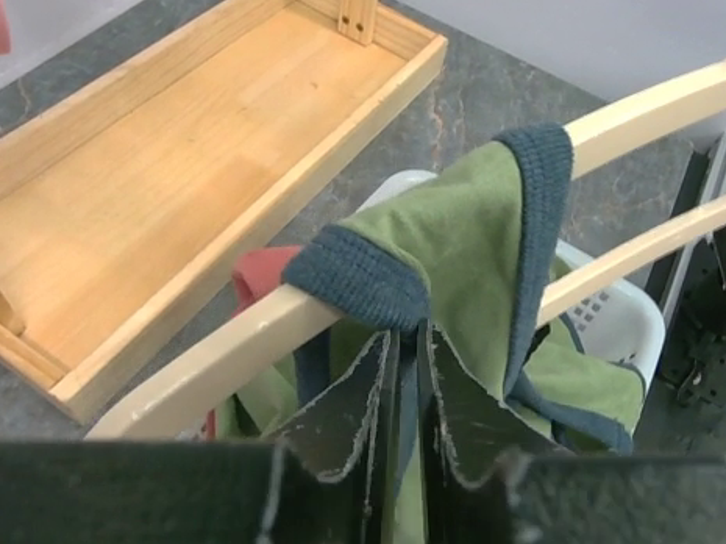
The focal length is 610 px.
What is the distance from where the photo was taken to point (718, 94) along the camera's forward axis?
16.5 cm

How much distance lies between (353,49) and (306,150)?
7.49 inches

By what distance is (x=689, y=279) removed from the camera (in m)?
0.627

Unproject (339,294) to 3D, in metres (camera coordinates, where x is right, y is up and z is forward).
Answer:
(-0.005, -0.005, 0.132)

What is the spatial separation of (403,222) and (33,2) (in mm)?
709

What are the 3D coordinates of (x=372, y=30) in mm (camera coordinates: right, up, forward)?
(12, 306, 770)

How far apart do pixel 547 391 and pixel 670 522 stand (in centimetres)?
30.0

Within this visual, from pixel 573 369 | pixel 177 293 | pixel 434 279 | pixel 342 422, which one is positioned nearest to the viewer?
pixel 342 422

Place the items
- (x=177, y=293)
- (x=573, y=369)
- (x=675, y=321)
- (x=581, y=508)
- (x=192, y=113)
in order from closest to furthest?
(x=581, y=508) < (x=573, y=369) < (x=177, y=293) < (x=675, y=321) < (x=192, y=113)

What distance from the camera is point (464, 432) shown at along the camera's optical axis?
82mm

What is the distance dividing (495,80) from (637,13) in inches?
7.59

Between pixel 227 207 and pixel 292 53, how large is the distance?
0.250 metres

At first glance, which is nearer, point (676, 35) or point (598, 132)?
point (598, 132)

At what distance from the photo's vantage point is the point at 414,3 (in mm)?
903

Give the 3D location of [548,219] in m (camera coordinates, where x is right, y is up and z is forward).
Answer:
(0.047, 0.013, 0.150)

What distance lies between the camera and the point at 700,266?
637mm

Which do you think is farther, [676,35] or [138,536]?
[676,35]

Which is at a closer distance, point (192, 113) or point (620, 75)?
point (192, 113)

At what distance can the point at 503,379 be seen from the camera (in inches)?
7.21

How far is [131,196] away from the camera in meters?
0.618

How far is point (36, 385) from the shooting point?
46.3 centimetres

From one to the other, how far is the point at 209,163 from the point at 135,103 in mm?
111

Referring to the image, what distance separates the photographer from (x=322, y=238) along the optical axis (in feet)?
0.437
